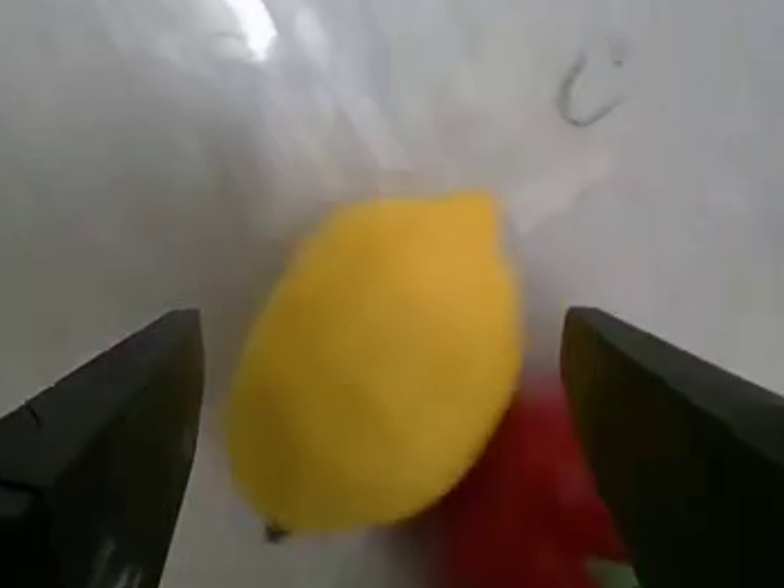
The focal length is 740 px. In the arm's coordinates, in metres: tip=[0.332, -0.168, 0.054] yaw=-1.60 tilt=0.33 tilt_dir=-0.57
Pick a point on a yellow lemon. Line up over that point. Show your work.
Yellow lemon: at (380, 362)
Going straight down, the gripper lands at: (372, 331)
Error right in the image ≈ 0.001 m
Error up in the image ≈ -0.005 m
Image right, in the arm's axes = (cos(yaw), sin(yaw)) = (cos(-1.60), sin(-1.60)) = (-0.029, -1.000)
Image up, in the arm's axes = (-sin(yaw), cos(yaw)) = (1.000, -0.029)
Move = error right · image right + error up · image up = 0.001 · (-0.029, -1.000) + (-0.005) · (1.000, -0.029) = (-0.005, -0.001) m
Goal = tip + move = (0.332, -0.168) + (-0.005, -0.001) = (0.327, -0.169) m
Length of the move = √((-0.005)² + (-0.001)²) = 0.005 m
Lined up before moving (within 0.02 m)? 0.005 < 0.02, so yes
